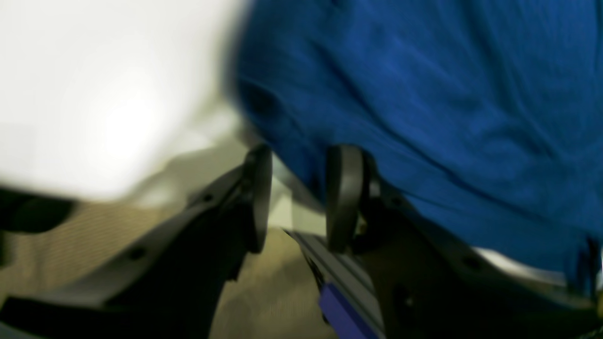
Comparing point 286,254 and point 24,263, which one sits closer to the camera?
point 24,263

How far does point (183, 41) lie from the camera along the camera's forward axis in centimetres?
9.9

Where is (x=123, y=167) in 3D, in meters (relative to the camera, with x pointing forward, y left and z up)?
(0.105, 0.076, 0.002)

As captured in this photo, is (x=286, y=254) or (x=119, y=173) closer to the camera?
(x=119, y=173)

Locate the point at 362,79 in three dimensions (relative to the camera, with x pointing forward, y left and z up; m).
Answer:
(0.137, -0.030, 0.050)

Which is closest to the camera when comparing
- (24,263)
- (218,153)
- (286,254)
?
(218,153)

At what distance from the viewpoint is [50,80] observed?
86mm

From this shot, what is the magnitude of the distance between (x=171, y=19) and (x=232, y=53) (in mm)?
25

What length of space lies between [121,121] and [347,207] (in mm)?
93

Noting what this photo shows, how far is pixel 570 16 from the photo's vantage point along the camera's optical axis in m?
0.192

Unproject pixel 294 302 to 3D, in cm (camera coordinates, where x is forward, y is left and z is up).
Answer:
(116.7, 5.4, -59.3)

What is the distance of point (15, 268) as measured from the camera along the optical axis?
2.315 ft

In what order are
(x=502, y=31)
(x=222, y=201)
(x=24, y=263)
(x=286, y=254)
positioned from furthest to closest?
1. (x=286, y=254)
2. (x=24, y=263)
3. (x=502, y=31)
4. (x=222, y=201)

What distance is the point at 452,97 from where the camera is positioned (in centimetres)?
15.8

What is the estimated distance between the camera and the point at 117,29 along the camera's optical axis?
3.53 inches

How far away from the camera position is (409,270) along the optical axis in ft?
0.237

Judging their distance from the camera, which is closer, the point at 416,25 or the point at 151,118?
the point at 151,118

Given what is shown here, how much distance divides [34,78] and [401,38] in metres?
0.163

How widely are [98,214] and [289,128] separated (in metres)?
0.892

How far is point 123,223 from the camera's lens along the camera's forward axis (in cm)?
79.0

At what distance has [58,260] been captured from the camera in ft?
2.441

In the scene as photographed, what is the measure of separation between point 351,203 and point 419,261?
28mm

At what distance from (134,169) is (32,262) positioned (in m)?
0.979
